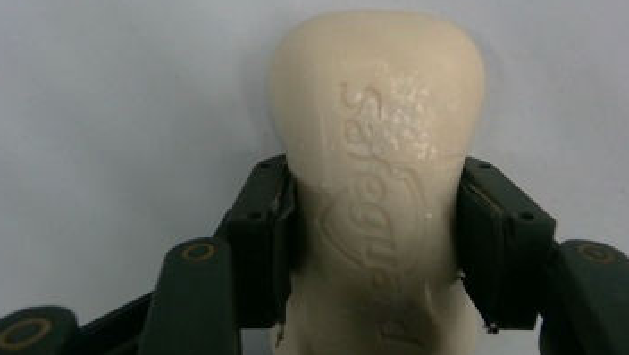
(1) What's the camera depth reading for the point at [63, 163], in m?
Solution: about 0.116 meters
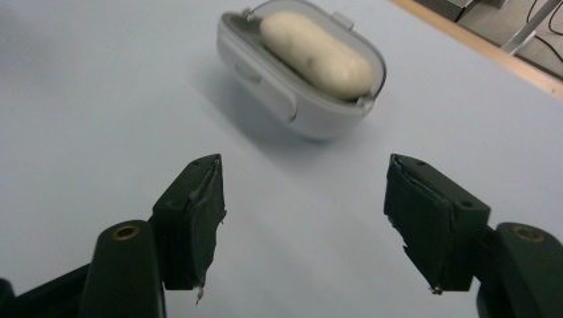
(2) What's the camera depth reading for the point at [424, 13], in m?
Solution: about 0.354 meters
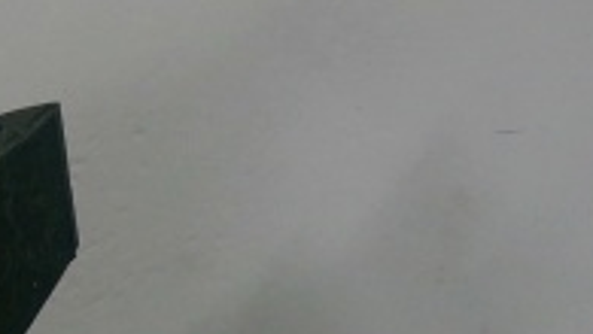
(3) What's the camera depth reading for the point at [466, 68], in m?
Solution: about 0.180 meters
